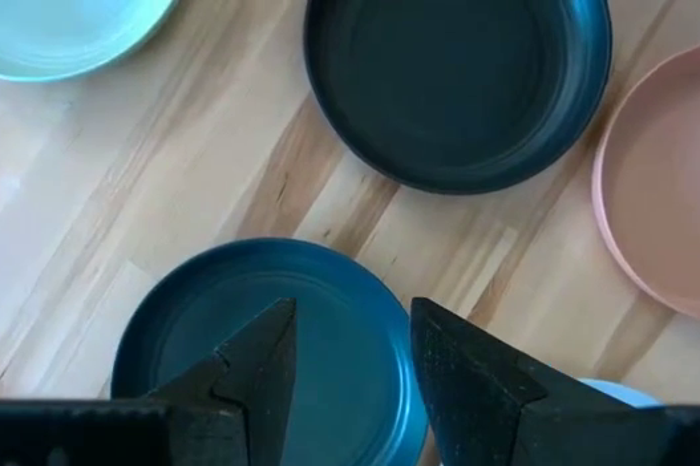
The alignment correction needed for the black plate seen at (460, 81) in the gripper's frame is 0.085 metres right and 0.059 metres up.
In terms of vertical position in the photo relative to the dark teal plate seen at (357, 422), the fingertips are further up.
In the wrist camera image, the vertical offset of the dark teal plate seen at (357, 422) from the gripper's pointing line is 0.155 metres down.
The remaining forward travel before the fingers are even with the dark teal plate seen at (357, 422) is 0.131 metres.
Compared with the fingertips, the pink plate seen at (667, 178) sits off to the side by 0.235 metres right.
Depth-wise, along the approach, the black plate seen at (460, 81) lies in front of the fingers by 0.218 metres.
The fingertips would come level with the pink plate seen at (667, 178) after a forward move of 0.203 metres.
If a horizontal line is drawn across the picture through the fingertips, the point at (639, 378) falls below it.
